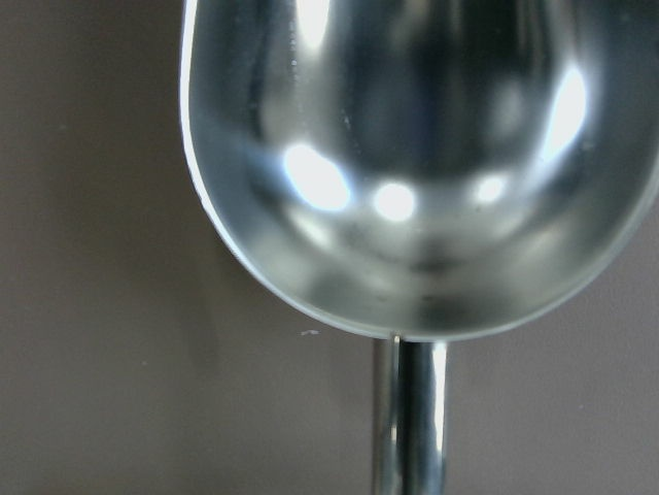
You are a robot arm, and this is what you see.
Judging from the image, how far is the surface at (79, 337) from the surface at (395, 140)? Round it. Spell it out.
Five inches

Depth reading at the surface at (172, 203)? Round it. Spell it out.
Six inches

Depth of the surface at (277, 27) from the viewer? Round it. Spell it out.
Five inches

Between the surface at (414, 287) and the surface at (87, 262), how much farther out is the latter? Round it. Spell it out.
One inch

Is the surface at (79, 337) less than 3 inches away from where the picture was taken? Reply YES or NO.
NO

